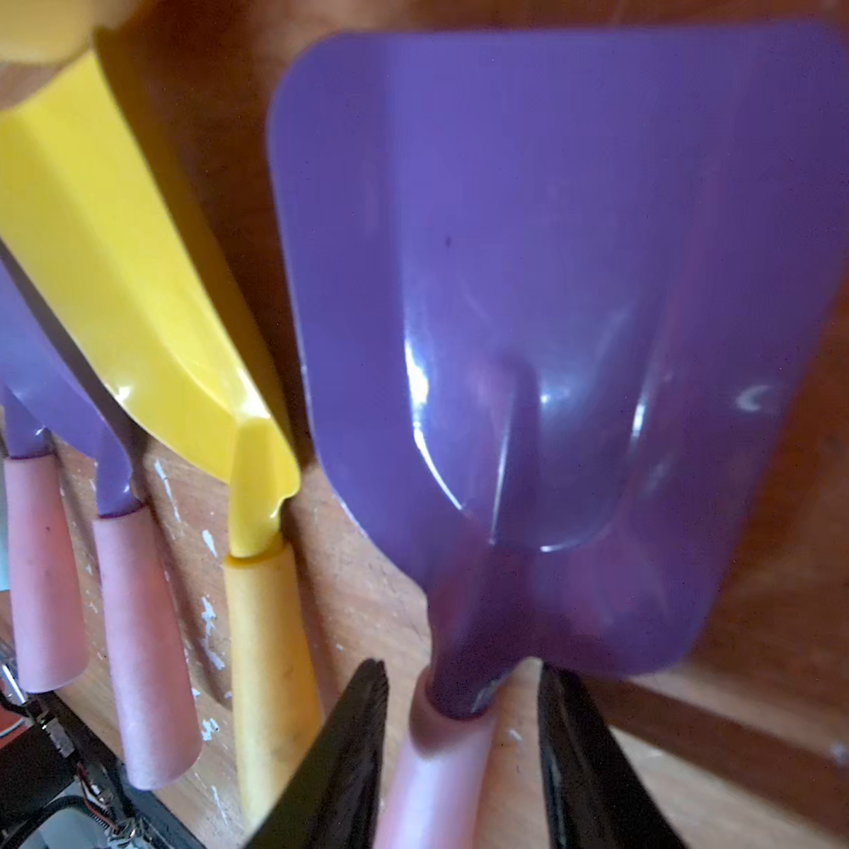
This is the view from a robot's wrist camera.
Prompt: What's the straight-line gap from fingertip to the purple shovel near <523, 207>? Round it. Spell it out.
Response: three inches

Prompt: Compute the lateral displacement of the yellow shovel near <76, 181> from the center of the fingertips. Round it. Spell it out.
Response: three inches to the left

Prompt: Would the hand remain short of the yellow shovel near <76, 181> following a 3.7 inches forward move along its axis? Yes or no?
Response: no

